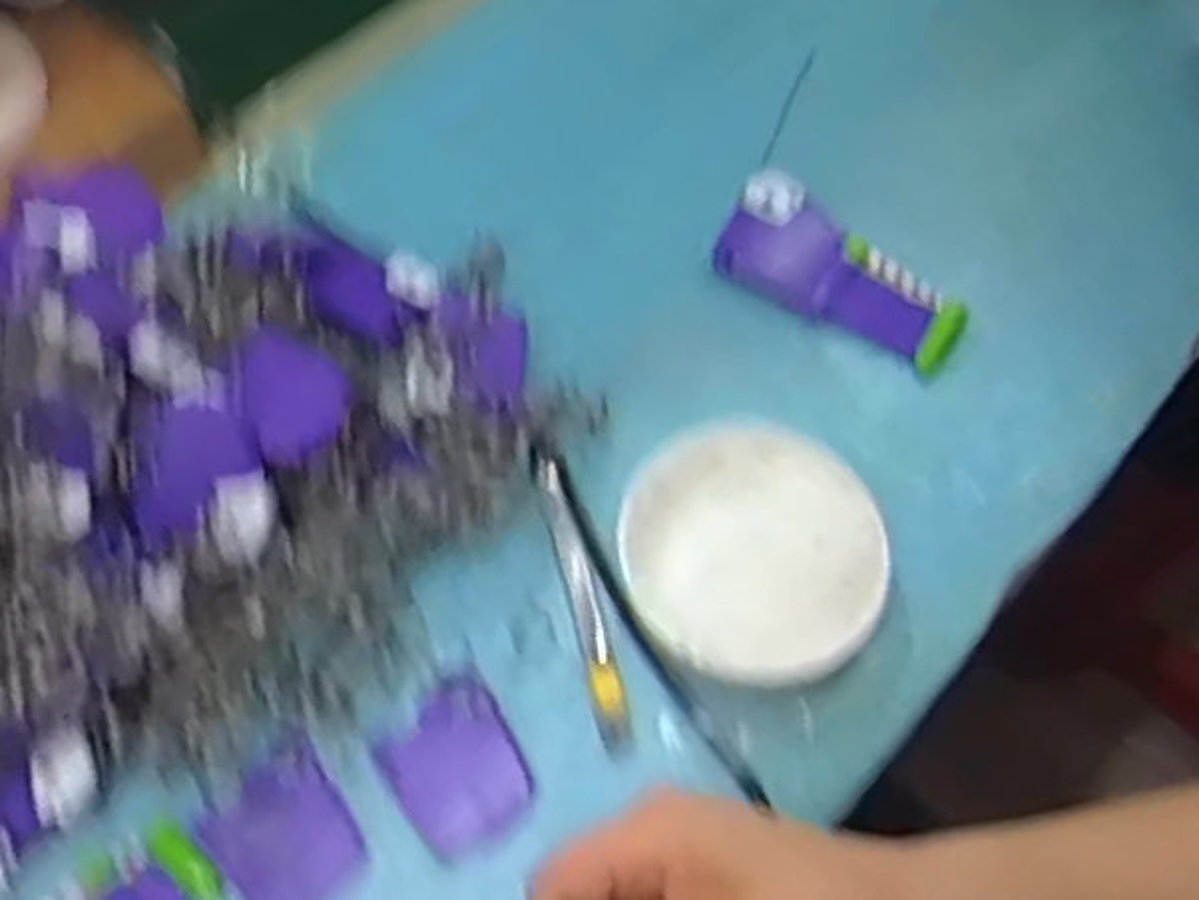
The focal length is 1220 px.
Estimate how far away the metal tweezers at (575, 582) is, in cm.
50.3
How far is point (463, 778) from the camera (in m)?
0.472
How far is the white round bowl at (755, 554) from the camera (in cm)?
50.4
